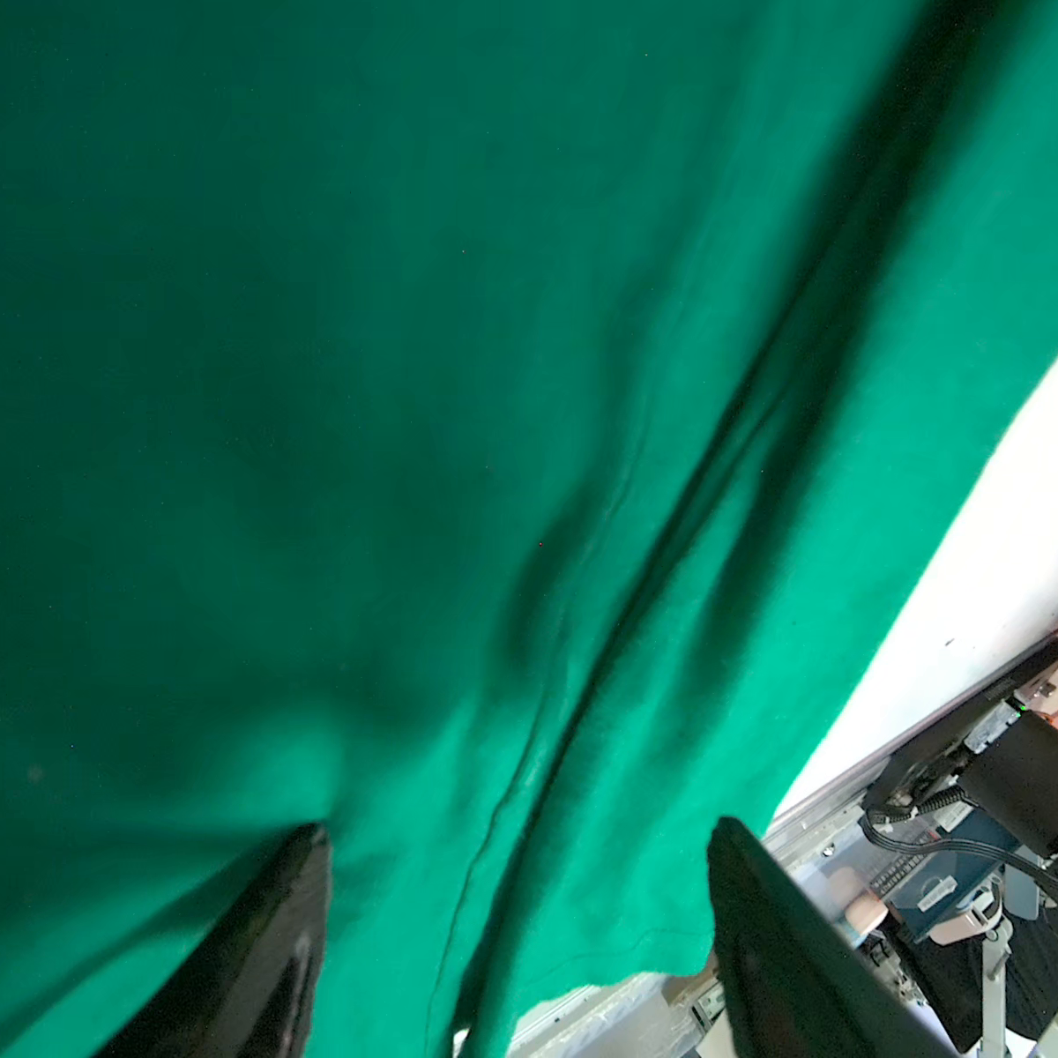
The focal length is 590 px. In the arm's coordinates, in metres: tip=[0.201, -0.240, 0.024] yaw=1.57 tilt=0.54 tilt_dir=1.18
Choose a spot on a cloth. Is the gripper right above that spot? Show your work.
Cloth: pixel (605, 288)
Going straight down, the gripper lands at: (460, 763)
Gap right in the picture: about 0.019 m
Gap up in the picture: about 0.077 m
Picture right, in the arm's axes = (cos(yaw), sin(yaw)) = (cos(1.57), sin(1.57)) = (0.001, 1.000)
Picture up, in the arm's axes = (-sin(yaw), cos(yaw)) = (-1.000, 0.001)
Move = gap right * picture right + gap up * picture up = 0.019 * (0.001, 1.000) + 0.077 * (-1.000, 0.001) = (-0.077, 0.019) m
New position = tip + move = (0.201, -0.240) + (-0.077, 0.019) = (0.124, -0.221) m
Length of the move = sqrt((-0.077)^2 + 0.019^2) = 0.079 m
Lined up (within 0.02 m)? 0.079 >= 0.02, so no
